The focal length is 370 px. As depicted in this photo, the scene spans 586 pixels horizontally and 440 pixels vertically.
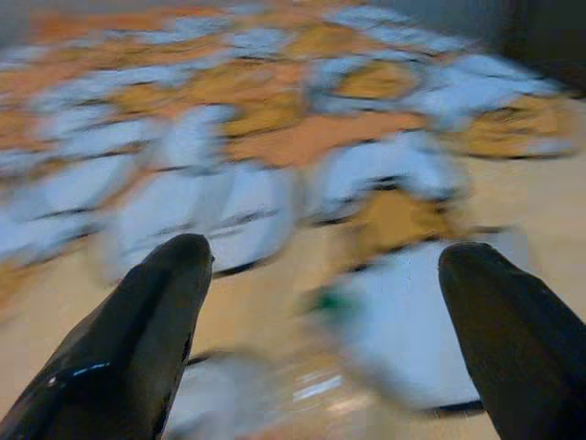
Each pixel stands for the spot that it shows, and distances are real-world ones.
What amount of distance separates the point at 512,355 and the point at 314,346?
0.425 ft

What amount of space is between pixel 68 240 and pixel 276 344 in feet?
0.629

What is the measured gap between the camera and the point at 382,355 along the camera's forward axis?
0.182 m

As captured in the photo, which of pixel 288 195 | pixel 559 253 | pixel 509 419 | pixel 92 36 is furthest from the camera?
pixel 92 36

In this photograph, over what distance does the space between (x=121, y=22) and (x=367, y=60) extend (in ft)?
2.039

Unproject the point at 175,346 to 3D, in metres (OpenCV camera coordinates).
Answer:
(-0.024, 0.025, 0.076)

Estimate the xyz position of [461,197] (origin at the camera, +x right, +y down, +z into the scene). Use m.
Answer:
(0.116, -0.016, 0.264)

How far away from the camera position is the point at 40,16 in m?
0.863

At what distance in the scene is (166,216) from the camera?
0.286 metres

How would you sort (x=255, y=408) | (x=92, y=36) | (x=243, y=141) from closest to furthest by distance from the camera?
1. (x=255, y=408)
2. (x=243, y=141)
3. (x=92, y=36)

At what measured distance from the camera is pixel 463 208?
25.6cm

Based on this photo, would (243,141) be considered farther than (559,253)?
Yes

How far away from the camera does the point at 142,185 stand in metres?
0.323

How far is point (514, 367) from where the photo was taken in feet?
0.229

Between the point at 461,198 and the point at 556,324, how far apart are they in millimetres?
214

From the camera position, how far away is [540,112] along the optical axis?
342 millimetres

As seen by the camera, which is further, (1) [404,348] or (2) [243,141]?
(2) [243,141]

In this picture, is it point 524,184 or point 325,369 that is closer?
point 325,369

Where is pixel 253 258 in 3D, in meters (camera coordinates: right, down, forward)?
(-0.028, 0.025, 0.241)

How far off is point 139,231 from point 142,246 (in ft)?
0.056

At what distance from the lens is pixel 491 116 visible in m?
0.342

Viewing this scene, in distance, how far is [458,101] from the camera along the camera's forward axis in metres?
0.370

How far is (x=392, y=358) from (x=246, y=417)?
0.073 metres
